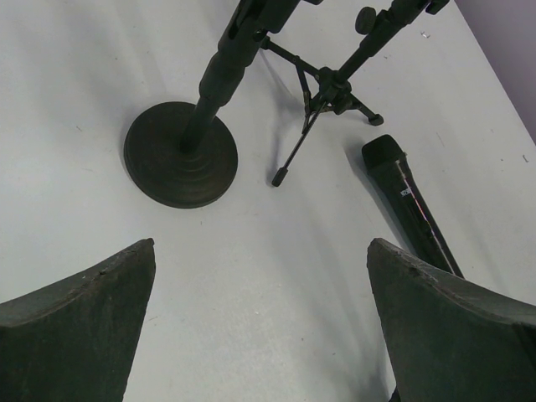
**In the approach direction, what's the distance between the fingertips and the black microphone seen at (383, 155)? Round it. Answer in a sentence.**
It's 23 cm.

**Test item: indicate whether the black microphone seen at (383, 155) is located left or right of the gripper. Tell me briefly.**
My answer: right.

